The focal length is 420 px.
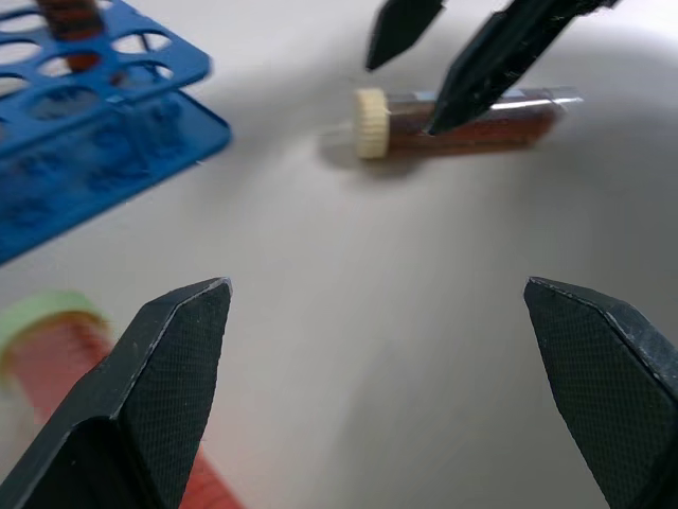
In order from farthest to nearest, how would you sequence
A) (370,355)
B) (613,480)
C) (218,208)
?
1. (218,208)
2. (370,355)
3. (613,480)

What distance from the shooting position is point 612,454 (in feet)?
0.224

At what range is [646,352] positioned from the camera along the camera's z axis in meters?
0.064

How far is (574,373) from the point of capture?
8.0 centimetres

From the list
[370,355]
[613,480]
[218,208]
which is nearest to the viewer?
[613,480]

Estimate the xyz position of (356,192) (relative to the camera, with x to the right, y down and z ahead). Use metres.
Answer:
(0.008, -0.029, 0.192)

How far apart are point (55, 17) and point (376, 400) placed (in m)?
0.230

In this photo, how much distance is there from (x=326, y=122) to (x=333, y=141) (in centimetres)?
1.7

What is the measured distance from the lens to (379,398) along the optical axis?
0.131 metres

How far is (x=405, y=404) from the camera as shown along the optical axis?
5.08 inches

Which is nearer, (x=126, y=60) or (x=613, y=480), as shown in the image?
(x=613, y=480)

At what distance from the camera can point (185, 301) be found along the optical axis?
76mm

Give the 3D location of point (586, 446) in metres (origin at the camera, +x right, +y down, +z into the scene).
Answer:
(0.045, 0.035, 0.076)

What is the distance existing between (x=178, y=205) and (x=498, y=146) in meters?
0.158

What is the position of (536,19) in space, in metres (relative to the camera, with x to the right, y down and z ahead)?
(0.068, -0.082, 0.144)

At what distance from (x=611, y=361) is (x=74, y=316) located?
0.138 meters

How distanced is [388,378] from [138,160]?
0.160m

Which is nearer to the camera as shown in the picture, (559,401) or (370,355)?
(559,401)

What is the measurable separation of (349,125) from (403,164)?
1.67 inches

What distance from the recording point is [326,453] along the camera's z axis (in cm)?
12.1

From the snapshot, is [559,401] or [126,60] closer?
[559,401]

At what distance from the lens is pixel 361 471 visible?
11.8cm

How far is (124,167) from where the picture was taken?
0.667 ft
